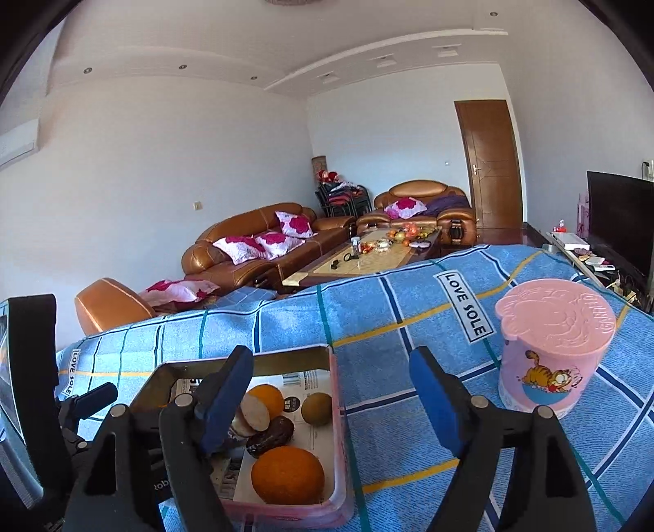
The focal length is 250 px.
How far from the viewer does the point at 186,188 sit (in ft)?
7.43

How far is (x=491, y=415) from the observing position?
6.2 centimetres

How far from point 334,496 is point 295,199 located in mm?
4028

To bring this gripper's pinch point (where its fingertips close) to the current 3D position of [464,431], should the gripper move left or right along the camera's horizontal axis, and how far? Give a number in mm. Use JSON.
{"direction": "right", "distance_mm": 42}

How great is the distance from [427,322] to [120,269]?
2474 mm

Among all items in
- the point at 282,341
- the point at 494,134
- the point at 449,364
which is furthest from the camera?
the point at 494,134

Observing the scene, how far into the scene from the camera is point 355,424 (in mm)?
184

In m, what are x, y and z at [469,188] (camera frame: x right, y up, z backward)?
(2.212, 1.476, -3.338)

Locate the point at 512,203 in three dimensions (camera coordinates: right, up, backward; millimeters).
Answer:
(2935, 1261, -3107)

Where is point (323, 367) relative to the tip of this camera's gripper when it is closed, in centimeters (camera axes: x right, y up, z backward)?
(-0.8, -4.8, -10.7)

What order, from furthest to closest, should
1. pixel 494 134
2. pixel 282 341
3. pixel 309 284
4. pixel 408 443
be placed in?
1. pixel 494 134
2. pixel 309 284
3. pixel 282 341
4. pixel 408 443

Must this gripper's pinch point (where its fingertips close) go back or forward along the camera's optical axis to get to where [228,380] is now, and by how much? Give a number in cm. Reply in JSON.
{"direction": "back", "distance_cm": 4.3}

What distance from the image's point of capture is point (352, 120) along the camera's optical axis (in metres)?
3.70

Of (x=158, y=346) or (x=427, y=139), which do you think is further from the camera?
(x=427, y=139)

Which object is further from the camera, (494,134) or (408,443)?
(494,134)

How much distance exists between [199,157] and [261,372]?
2.97 m

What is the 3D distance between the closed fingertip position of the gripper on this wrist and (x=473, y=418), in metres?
0.08

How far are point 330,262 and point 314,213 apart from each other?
2.27m

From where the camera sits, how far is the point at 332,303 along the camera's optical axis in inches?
11.07

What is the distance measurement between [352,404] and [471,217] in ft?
10.00

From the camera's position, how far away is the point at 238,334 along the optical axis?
0.27m

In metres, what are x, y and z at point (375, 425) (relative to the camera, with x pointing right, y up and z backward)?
(0.037, -0.117, -0.178)

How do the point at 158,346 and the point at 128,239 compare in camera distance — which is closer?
the point at 158,346

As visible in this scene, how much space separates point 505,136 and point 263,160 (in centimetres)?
379.2

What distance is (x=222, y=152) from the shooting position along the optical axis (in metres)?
2.63

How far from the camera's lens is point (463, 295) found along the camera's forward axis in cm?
25.6

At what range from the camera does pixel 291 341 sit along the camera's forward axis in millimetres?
266
